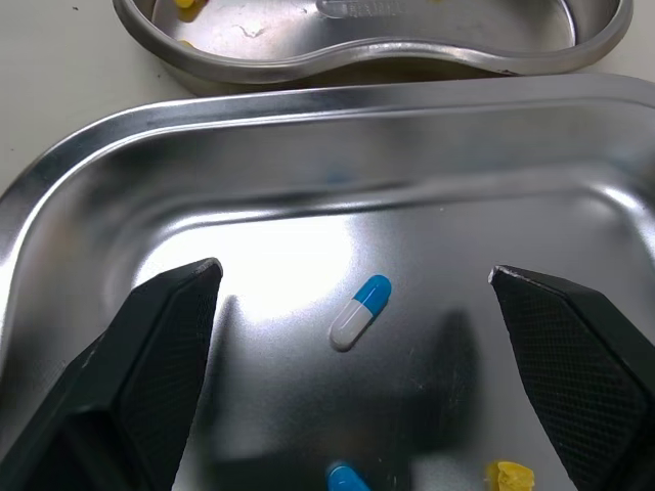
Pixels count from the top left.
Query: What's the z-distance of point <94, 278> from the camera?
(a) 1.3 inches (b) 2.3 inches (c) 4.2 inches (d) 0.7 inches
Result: (c)
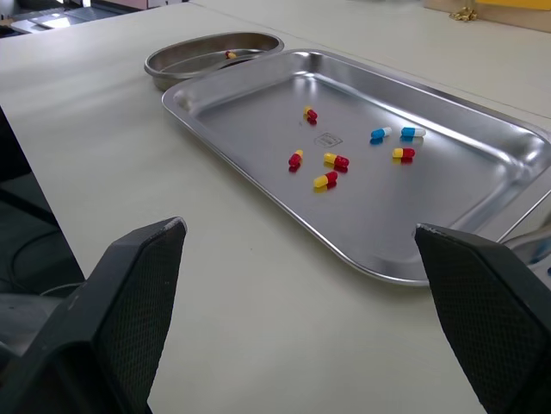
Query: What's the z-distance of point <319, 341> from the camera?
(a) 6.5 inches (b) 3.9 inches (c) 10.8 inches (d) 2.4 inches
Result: (a)
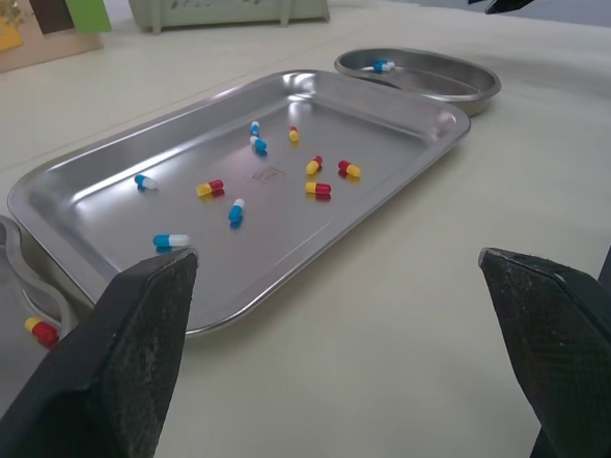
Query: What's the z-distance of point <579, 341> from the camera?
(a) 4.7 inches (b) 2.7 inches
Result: (b)
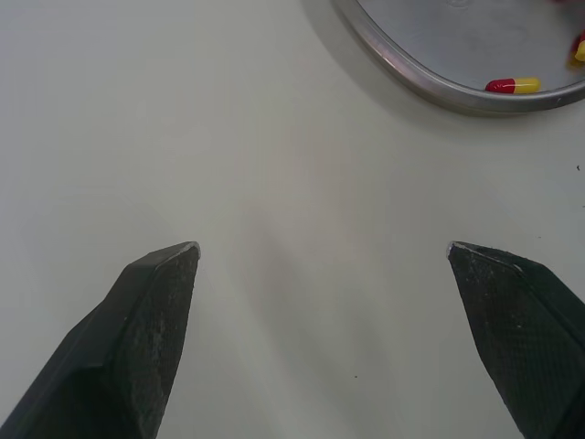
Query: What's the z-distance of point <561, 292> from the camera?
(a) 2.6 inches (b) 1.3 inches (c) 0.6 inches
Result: (a)
